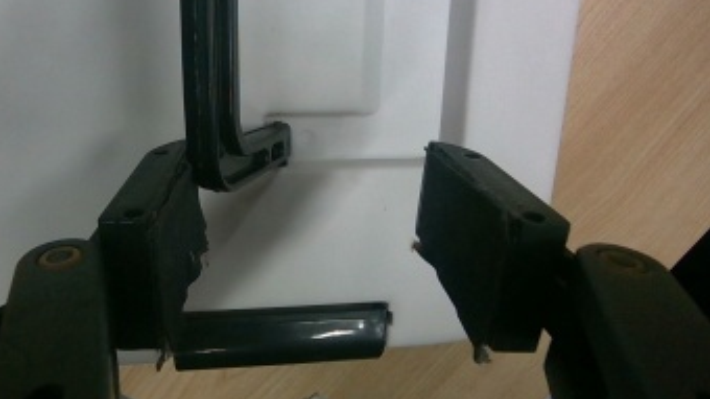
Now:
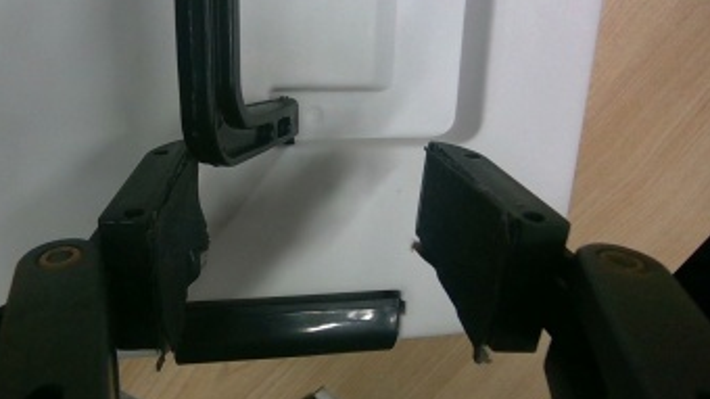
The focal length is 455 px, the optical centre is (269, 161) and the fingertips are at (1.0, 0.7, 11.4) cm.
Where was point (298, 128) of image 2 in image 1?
[290, 150]
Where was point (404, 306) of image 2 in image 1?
[390, 316]
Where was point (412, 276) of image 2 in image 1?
[399, 287]
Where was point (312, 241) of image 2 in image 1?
[305, 254]
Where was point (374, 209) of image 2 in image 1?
[363, 226]
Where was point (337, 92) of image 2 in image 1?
[327, 117]
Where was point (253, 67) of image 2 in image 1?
[249, 97]
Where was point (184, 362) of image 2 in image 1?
[184, 368]
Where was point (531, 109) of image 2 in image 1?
[510, 130]
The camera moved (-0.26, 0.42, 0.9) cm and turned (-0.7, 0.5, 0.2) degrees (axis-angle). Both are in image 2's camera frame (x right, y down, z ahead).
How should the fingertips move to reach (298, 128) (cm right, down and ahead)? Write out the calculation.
Match in image 1: (290, 150)
Lens distortion: small, but there's too little parallax to triangulate reliably
Depth by eye ≈ 12.8 cm
Right of the camera = (x - centre x) · depth / focal length = (298 - 269) · 12.8 / 455 = 0.8 cm
Down from the camera = (y - centre y) · depth / focal length = (128 - 161) · 12.8 / 455 = -0.9 cm
Offset = (right, down, depth) - fingertips = (0.8, -0.9, 12.8) - (1.0, 0.7, 11.4) = (-0.2, -1.6, 1.4) cm
Would closing now pinch that exact spot? no
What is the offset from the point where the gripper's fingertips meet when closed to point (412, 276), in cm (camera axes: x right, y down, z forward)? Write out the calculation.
Match in image 1: (399, 287)
Lens distortion: small
Corrected for the turn = (399, 287) rotated by (0.7, -0.5, -0.2) degrees = (395, 280)
Parallax in x = 395 - 412 = -17 px
Pixels from centre = 395 - 269 = 126 px
Depth = (focal length · move right - pixels from centre · move ahead) / parallax = (455 · (-0.26) - 126 · 0.9) / (-17) = (-118.3 - 113.4) / (-17) = -231.7 / (-17) = 13.6 cm
Right of the camera = (x - centre x) · depth / focal length = (412 - 269) · 13.6 / 455 = 4.3 cm
Down from the camera = (y - centre y) · depth / focal length = (276 - 161) · 13.6 / 455 = 3.4 cm
Offset = (right, down, depth) - fingertips = (4.3, 3.4, 13.6) - (1.0, 0.7, 11.4) = (3.3, 2.7, 2.2) cm
Would closing now pinch that exact spot? no
